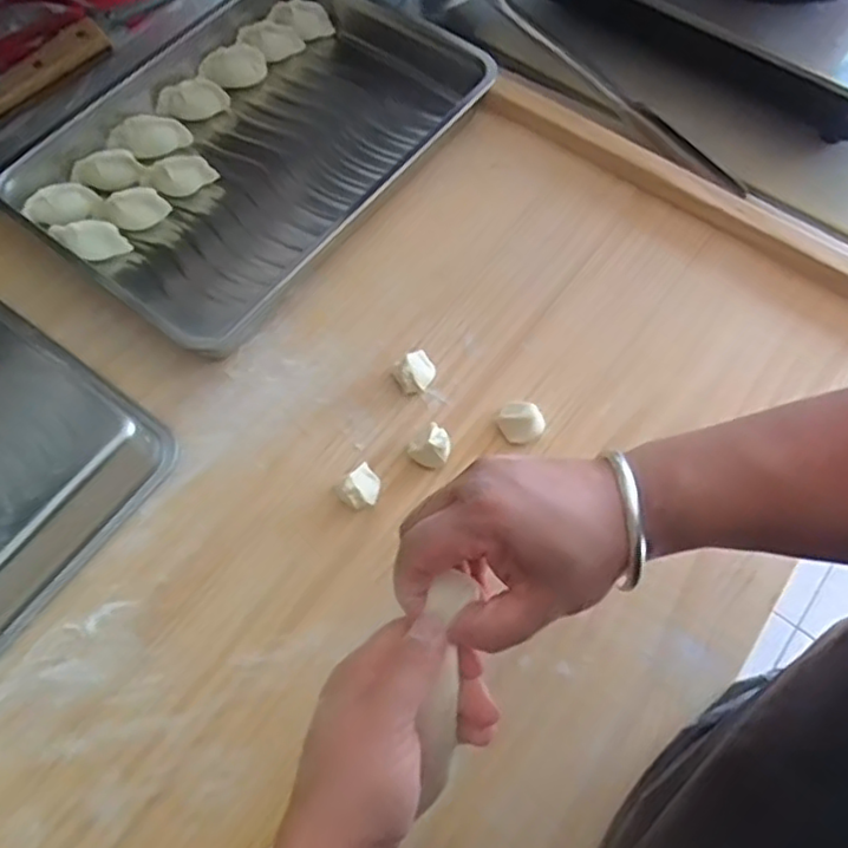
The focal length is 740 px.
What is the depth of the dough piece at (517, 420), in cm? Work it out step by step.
Edges: (495, 422), (545, 422)
Real size ≈ 3.2 cm
Apparent size = 545 - 495 = 50 px
Distance from the camera = focal length · real size / apparent size = 740 · 3.2 / 50 = 47.4 cm
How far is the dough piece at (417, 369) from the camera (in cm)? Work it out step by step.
Edges: (403, 356), (427, 389)
Real size ≈ 2.7 cm
Apparent size = √((427 - 403)² + (389 - 356)²) = 41 px
Distance from the camera = focal length · real size / apparent size = 740 · 2.7 / 41 = 48.7 cm
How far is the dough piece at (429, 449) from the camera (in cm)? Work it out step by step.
Edges: (445, 429), (416, 464)
Real size ≈ 2.8 cm
Apparent size = √((445 - 416)² + (464 - 429)²) = 45 px
Distance from the camera = focal length · real size / apparent size = 740 · 2.8 / 45 = 46.0 cm
